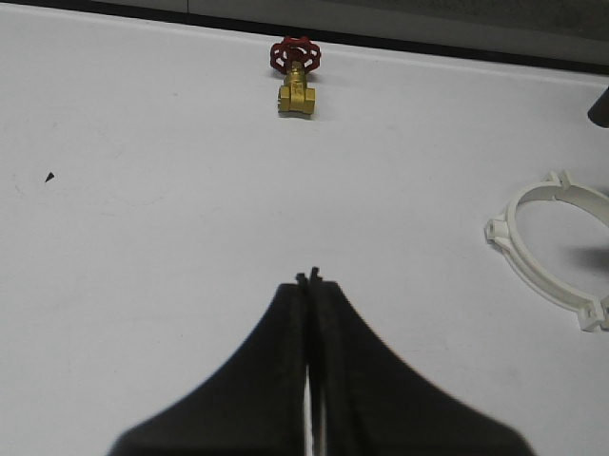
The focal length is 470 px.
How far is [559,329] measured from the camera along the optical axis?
361 millimetres

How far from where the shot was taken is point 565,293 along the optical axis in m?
0.36

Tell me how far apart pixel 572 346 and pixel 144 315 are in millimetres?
313

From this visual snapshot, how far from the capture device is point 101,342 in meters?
0.30

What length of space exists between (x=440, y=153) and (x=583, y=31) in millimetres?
269

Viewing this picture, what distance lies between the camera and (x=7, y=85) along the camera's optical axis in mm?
423

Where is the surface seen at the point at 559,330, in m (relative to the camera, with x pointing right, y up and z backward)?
(0.195, -0.095, -0.361)

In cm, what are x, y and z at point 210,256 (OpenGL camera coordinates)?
(-7.1, -3.7, -35.1)

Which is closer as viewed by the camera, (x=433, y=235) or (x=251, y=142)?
(x=433, y=235)

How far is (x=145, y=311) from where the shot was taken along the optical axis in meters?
0.32

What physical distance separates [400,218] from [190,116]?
214 millimetres

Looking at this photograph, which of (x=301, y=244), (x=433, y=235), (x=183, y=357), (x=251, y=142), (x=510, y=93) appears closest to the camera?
(x=183, y=357)

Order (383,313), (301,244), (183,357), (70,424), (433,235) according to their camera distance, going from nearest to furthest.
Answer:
(70,424), (183,357), (383,313), (301,244), (433,235)

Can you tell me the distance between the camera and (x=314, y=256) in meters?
0.37

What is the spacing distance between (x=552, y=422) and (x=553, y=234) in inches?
6.68

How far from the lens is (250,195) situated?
392 mm

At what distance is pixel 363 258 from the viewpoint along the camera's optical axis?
372mm

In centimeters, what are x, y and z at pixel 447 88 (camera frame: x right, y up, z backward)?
(16.2, 13.4, -53.2)

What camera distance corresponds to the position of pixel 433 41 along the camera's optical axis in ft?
1.86

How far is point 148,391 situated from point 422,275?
0.705 ft

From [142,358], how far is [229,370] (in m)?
0.25

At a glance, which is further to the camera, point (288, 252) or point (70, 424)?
point (288, 252)

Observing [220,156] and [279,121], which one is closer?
[220,156]
